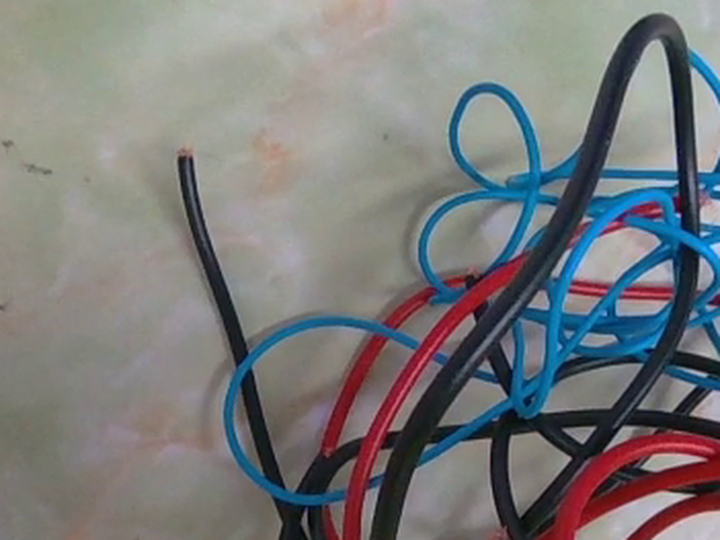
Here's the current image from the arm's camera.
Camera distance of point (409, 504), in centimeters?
Around 16.9 centimeters
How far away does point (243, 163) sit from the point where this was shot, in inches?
Around 7.2 inches
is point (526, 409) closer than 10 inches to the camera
Yes
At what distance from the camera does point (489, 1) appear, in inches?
Around 8.1 inches
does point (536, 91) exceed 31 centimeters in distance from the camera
No
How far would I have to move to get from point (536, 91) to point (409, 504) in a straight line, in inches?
Around 4.1 inches
